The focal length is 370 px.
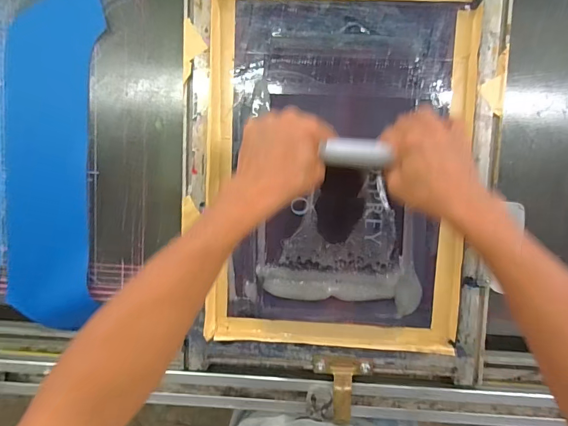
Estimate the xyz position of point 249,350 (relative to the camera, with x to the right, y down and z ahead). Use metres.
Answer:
(-0.045, 0.192, 0.536)

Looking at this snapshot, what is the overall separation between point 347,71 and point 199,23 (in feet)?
0.666

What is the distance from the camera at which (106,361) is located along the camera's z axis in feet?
0.999

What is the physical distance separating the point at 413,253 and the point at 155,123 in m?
0.410

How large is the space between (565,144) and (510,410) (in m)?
0.383

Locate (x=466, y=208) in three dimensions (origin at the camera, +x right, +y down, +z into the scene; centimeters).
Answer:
(16.5, -0.4, 32.3)

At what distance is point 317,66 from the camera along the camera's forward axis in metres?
0.505

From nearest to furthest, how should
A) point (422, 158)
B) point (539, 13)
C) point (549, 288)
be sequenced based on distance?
point (549, 288) < point (422, 158) < point (539, 13)

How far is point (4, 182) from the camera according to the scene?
582 millimetres

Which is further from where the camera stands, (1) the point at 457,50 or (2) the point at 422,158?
(1) the point at 457,50

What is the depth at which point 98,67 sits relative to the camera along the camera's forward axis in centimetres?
54.5

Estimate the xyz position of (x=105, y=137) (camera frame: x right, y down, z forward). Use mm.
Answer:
(-249, -108, 553)

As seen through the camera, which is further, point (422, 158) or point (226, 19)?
point (226, 19)

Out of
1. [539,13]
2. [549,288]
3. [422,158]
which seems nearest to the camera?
[549,288]

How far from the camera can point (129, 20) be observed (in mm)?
534

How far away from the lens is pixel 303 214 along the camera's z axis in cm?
53.0

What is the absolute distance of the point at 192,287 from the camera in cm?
34.2

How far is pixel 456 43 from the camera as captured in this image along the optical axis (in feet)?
1.564

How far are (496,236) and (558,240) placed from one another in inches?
10.85

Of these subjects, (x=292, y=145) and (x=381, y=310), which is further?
(x=381, y=310)

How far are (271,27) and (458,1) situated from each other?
249 mm

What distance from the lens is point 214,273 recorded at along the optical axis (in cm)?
35.3

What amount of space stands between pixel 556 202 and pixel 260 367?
0.479 meters
